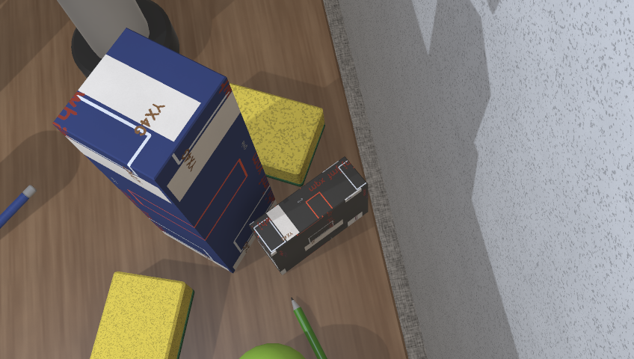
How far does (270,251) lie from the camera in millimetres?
485

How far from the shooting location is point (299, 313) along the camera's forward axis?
0.53 metres

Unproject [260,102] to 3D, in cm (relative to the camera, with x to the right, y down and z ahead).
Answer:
(-4.9, -6.7, 57.2)

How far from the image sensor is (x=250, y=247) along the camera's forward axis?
1.834 feet

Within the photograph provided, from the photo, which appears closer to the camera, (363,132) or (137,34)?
(137,34)

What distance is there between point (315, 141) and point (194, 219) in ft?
0.58

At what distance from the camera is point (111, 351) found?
50.3 cm

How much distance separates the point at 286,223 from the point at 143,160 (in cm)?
16.2

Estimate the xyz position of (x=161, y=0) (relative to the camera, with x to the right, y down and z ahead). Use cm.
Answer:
(-15.6, -18.0, 65.9)

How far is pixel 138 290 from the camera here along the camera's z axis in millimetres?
519

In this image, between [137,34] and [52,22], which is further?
[52,22]

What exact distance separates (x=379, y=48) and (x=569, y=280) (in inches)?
28.23

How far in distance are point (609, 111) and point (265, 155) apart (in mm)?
300

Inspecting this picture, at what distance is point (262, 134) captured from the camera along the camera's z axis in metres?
0.56

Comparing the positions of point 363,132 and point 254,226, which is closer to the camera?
point 254,226

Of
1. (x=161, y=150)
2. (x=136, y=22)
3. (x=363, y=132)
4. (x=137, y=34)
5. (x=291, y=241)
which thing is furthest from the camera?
(x=363, y=132)

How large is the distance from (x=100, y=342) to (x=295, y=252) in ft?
0.54

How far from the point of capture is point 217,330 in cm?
53.6

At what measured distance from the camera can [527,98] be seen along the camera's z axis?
42.9 centimetres

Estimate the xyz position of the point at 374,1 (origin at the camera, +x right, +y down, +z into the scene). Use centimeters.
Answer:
(9.0, -27.6, 101.9)

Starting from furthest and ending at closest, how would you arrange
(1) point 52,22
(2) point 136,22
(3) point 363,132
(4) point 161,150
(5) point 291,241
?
(3) point 363,132
(1) point 52,22
(2) point 136,22
(5) point 291,241
(4) point 161,150

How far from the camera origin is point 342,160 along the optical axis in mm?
507

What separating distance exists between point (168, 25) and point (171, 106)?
271 mm
